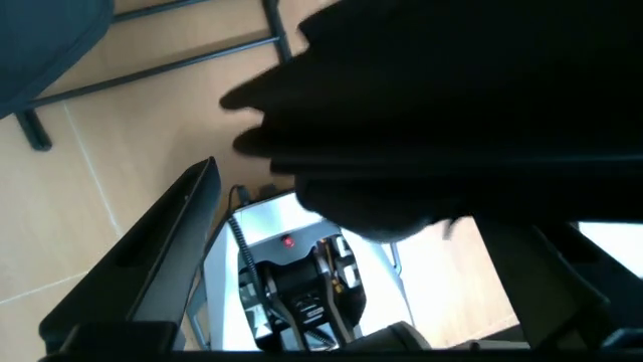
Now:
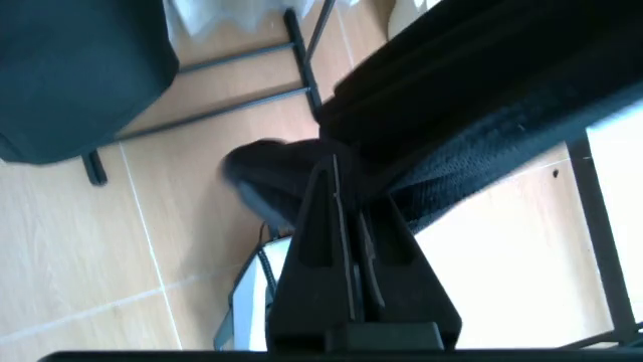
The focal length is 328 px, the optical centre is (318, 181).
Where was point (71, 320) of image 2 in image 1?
[29, 295]
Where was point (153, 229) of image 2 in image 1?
[111, 197]
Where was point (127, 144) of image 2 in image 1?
[71, 103]
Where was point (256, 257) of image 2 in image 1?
[226, 225]
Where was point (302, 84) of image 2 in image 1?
[270, 33]
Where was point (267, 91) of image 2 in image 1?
[231, 40]
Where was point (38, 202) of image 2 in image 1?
out of view
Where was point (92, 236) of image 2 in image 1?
[42, 206]
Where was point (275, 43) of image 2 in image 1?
out of view
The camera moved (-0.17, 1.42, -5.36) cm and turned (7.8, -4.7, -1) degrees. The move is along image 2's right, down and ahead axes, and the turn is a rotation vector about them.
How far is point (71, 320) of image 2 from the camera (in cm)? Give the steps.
Match in image 1: (29, 295)
Lens distortion: small
With the camera's turn undone = (29, 295) rotated by (-7.8, 4.7, 1) degrees = (57, 333)
Disparity in x = 57 - 71 = -14 px
Pixels from centre = 57 - 318 = -261 px
Depth = (focal length × move right - pixels from centre × move ahead) / disparity = (328 × (-0.17) - (-261) × (-5.36)) / (-14) = (-55.76 - 1398.96) / (-14) = -1454.72 / (-14) = 103.9 cm
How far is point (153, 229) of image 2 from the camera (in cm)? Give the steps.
Match in image 1: (111, 197)
Lens distortion: small
With the camera's turn undone = (111, 197) rotated by (-7.8, 4.7, 1) degrees = (144, 237)
Disparity in x = 144 - 153 = -9 px, too small to triangulate
Estimated depth ≈ 107.8 cm
